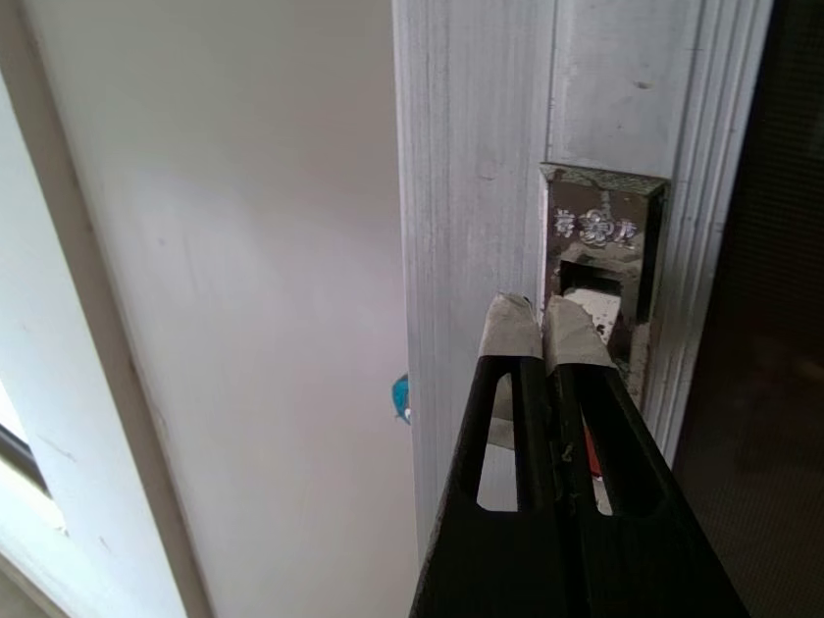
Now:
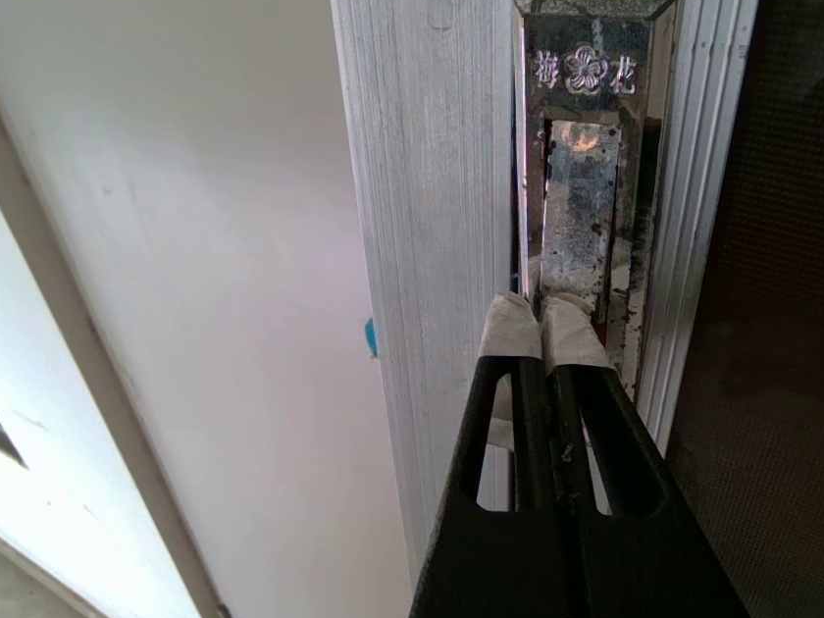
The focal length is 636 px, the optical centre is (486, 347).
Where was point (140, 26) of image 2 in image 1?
[213, 101]
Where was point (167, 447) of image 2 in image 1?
[189, 488]
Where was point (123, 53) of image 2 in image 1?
[194, 122]
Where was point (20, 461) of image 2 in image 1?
[44, 490]
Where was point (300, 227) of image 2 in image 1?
[341, 290]
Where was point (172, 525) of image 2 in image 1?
[185, 566]
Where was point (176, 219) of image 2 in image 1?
[224, 273]
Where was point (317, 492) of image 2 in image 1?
[332, 545]
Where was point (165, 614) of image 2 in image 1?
out of view
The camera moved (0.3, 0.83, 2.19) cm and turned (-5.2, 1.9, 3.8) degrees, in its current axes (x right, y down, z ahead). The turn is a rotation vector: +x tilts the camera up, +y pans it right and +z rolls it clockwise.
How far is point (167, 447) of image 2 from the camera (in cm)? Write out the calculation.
Match in image 1: (189, 488)
Lens distortion: small
Without the rotation = (189, 488) rotated by (5.2, -1.9, -3.8) degrees = (176, 450)
Shift in x = 176 - 167 = 9 px, too small to triangulate
Estimated depth ≈ 90.2 cm
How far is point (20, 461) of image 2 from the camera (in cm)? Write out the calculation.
Match in image 1: (44, 490)
Lens distortion: small
Without the rotation = (44, 490) rotated by (5.2, -1.9, -3.8) degrees = (29, 463)
Shift in x = 29 - 20 = 9 px, too small to triangulate
Estimated depth ≈ 126.1 cm
